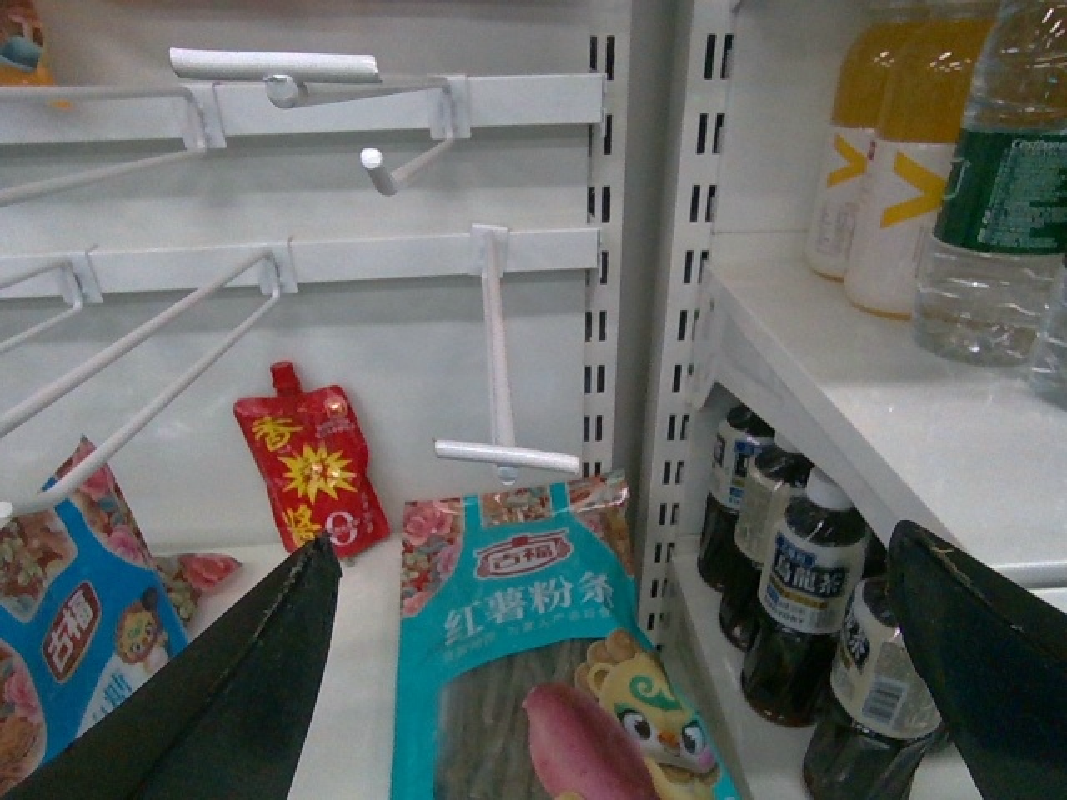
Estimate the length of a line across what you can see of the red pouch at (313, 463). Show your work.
Real size ≈ 17.5 cm
Opposite edges: (276, 363), (348, 555)
Size in the image = √((348 − 276)² + (555 − 363)²) = 205 px
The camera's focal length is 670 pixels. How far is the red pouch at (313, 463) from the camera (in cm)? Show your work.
Depth = focal length × real size / size in the image = 670 × 17.5 / 205 = 57.2 cm
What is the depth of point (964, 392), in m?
0.335
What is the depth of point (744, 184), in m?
0.497
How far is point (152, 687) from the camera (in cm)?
6.9
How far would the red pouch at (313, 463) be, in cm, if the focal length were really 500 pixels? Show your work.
Depth = focal length × real size / size in the image = 500 × 17.5 / 205 = 42.7 cm
